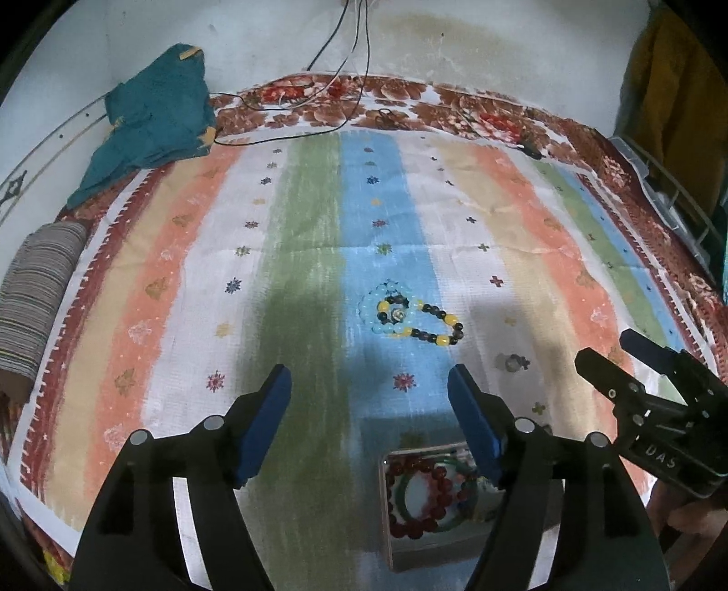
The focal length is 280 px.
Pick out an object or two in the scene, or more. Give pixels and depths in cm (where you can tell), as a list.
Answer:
- teal cloth (155, 123)
- pale blue bead bracelet (385, 309)
- small silver ring (512, 363)
- floral blanket (455, 109): 68.3 cm
- open box (432, 496): 18.9 cm
- striped roll (37, 291)

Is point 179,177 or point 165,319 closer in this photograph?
point 165,319

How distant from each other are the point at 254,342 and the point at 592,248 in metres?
0.608

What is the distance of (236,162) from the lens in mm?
477

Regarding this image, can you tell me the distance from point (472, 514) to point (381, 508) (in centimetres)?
8.4

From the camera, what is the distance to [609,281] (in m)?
0.378

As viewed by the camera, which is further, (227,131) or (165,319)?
(227,131)

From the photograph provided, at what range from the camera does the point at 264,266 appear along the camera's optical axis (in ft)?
1.079

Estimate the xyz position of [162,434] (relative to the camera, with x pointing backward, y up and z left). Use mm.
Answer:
(-196, -132, 203)

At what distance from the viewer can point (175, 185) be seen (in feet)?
1.425

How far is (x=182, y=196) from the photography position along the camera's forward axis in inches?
16.19

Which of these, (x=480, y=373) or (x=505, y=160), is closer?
(x=480, y=373)

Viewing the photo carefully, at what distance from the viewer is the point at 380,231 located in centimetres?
38.3

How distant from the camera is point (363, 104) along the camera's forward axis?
668mm

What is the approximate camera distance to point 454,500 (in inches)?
7.39

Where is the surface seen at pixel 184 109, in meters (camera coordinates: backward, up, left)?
(-0.511, 0.530, 0.511)

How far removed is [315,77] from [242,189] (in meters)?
0.597

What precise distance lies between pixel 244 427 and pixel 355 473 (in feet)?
0.574
